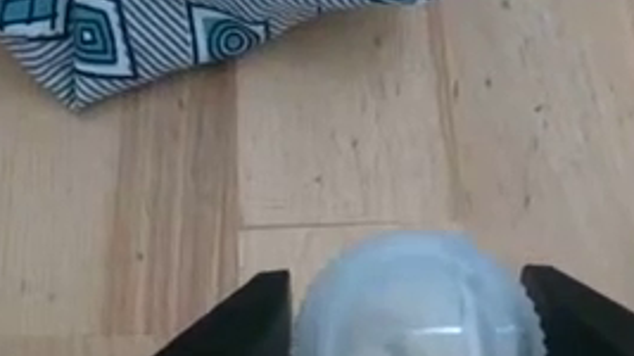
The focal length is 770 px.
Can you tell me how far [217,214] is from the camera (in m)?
0.16

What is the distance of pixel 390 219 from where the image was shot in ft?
0.53

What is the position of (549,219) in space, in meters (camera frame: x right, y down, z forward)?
(0.049, 0.009, 0.162)

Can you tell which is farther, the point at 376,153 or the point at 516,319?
the point at 376,153

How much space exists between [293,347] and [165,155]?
0.08 meters

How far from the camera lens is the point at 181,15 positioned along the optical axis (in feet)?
0.53

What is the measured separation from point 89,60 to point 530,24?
0.10 meters

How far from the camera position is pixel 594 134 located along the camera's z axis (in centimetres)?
16.9

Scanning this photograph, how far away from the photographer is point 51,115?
16.4 centimetres

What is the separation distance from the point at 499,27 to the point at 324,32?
0.04 m

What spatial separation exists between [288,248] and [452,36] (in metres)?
0.06

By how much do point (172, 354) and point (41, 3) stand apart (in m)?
0.10

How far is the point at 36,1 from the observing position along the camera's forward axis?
15.6cm

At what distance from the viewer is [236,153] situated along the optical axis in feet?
0.54

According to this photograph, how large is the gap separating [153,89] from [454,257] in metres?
0.10

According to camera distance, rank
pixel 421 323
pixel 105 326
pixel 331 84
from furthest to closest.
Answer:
pixel 331 84, pixel 105 326, pixel 421 323

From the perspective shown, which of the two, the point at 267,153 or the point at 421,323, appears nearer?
the point at 421,323

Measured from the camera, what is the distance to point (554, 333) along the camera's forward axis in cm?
9.0

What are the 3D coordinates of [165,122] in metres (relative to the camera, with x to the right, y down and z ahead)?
(-0.032, -0.012, 0.165)

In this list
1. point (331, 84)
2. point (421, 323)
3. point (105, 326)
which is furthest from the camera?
point (331, 84)

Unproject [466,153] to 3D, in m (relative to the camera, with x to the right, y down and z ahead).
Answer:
(0.032, -0.005, 0.166)

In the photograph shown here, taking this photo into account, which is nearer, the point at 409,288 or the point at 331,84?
the point at 409,288

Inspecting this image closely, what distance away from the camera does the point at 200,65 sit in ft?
0.56
